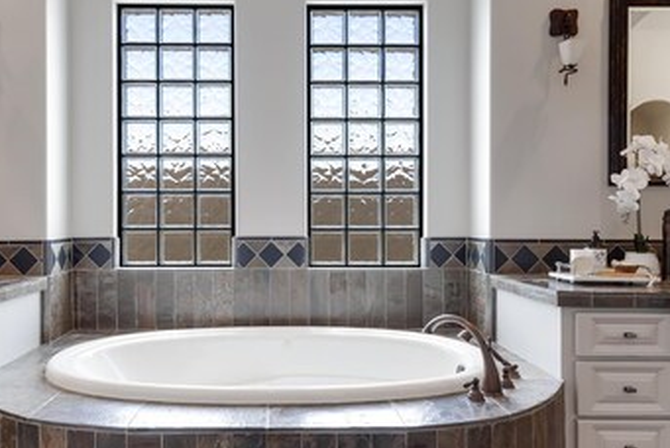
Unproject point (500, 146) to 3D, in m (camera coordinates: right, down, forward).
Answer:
(0.74, -0.35, 3.17)

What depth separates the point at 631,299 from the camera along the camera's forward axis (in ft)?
8.44

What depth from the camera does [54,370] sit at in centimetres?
227

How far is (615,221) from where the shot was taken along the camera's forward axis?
322cm

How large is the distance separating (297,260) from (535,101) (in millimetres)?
1327

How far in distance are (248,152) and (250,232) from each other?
0.40m

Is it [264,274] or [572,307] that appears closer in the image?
[572,307]

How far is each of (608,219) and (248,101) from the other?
1762 millimetres

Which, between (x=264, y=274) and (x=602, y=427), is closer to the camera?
(x=602, y=427)

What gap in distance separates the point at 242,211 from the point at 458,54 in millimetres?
1318

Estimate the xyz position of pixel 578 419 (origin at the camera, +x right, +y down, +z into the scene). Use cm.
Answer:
(88, 71, 259)

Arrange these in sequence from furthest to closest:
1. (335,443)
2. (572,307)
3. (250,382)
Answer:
(250,382), (572,307), (335,443)

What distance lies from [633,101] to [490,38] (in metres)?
0.69

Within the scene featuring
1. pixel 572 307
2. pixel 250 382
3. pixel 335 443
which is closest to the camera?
pixel 335 443

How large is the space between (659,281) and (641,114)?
0.77m

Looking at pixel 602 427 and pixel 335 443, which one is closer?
pixel 335 443

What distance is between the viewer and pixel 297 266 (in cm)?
336

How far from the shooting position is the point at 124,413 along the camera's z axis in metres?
1.98

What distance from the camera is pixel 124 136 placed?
3.41 metres

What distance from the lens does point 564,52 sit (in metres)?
3.09

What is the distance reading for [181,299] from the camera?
10.8 feet

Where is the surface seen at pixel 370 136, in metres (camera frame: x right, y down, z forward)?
(0.17, -0.45, 3.50)

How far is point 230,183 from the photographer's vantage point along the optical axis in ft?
11.2
